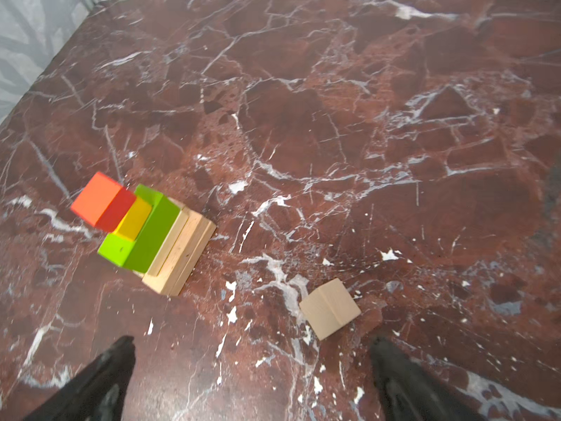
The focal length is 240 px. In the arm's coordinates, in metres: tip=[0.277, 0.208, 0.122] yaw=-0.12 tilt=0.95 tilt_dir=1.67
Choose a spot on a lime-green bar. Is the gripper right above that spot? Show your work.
Lime-green bar: at (147, 233)
Going straight down, the gripper lands at: (287, 341)
Offset right in the image ≈ -0.096 m
Offset up in the image ≈ 0.073 m
Image right, in the arm's axes = (cos(yaw), sin(yaw)) = (cos(-0.12), sin(-0.12)) = (0.993, -0.120)
Image up, in the arm's axes = (-sin(yaw), cos(yaw)) = (0.120, 0.993)
Move = offset right × image right + offset up × image up = -0.096 × (0.993, -0.120) + 0.073 × (0.120, 0.993) = (-0.087, 0.084) m
Goal = tip + move = (0.277, 0.208) + (-0.087, 0.084) = (0.190, 0.292) m
Distance to move = √((-0.087)² + 0.084²) = 0.121 m
Lined up (within 0.02 m)? 0.121 ≥ 0.02, so no
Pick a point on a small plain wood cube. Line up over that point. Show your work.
Small plain wood cube: at (330, 308)
Going straight down, the gripper lands at: (287, 341)
Offset right in the image ≈ 0.036 m
Offset up in the image ≈ 0.021 m
Image right, in the arm's axes = (cos(yaw), sin(yaw)) = (cos(-0.12), sin(-0.12)) = (0.993, -0.120)
Image up, in the arm's axes = (-sin(yaw), cos(yaw)) = (0.120, 0.993)
Move = offset right × image right + offset up × image up = 0.036 × (0.993, -0.120) + 0.021 × (0.120, 0.993) = (0.038, 0.017) m
Goal = tip + move = (0.277, 0.208) + (0.038, 0.017) = (0.315, 0.225) m
Distance to move = √(0.038² + 0.017²) = 0.042 m
Lined up already (within 0.02 m)? 0.042 ≥ 0.02, so no
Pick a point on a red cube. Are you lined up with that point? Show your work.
Red cube: at (100, 204)
Going straight down, the gripper lands at: (287, 341)
Offset right in the image ≈ -0.102 m
Offset up in the image ≈ 0.077 m
Image right, in the arm's axes = (cos(yaw), sin(yaw)) = (cos(-0.12), sin(-0.12)) = (0.993, -0.120)
Image up, in the arm's axes = (-sin(yaw), cos(yaw)) = (0.120, 0.993)
Move = offset right × image right + offset up × image up = -0.102 × (0.993, -0.120) + 0.077 × (0.120, 0.993) = (-0.092, 0.089) m
Goal = tip + move = (0.277, 0.208) + (-0.092, 0.089) = (0.185, 0.297) m
Distance to move = √((-0.092)² + 0.089²) = 0.128 m
Lined up (within 0.02 m)? 0.128 ≥ 0.02, so no
